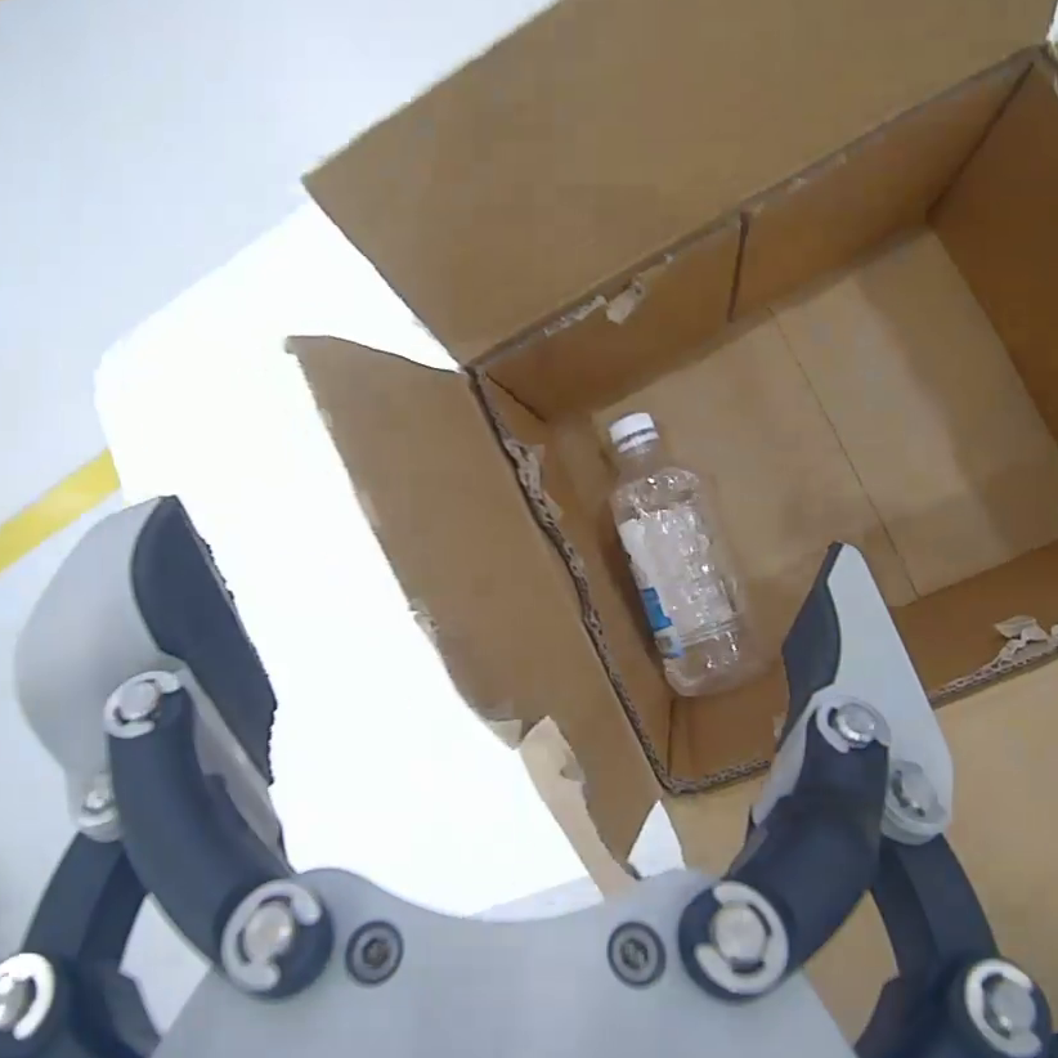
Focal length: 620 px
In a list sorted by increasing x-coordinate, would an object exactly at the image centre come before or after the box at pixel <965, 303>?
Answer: Before.
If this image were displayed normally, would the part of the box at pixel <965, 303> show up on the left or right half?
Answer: Right.
